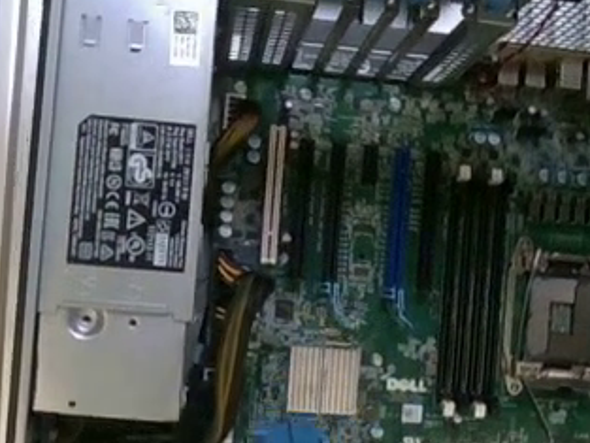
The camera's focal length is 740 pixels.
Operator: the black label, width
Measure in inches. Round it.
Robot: 2 in, roughly.
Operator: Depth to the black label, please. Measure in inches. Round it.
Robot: It's roughly 13 in from the lens.
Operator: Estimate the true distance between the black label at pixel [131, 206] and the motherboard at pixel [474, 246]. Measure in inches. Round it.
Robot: The distance is about 10 in.
